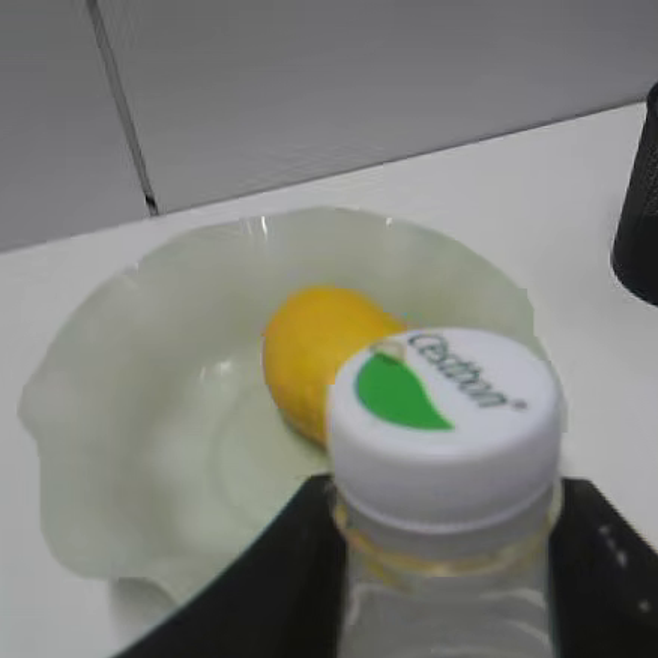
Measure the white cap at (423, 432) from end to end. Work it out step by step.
Real size: about 2.9 cm
Edge pixels: (328, 432), (559, 432)
Apparent size = 559 - 328 = 231 px
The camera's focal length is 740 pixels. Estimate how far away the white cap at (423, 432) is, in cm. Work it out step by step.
Depth = focal length * real size / apparent size = 740 * 2.9 / 231 = 9.3 cm
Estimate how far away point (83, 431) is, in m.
0.29
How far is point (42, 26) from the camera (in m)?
0.36
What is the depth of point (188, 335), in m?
0.35
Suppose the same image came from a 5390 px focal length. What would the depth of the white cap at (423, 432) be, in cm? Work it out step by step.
Depth = focal length * real size / apparent size = 5390 * 2.9 / 231 = 67.7 cm
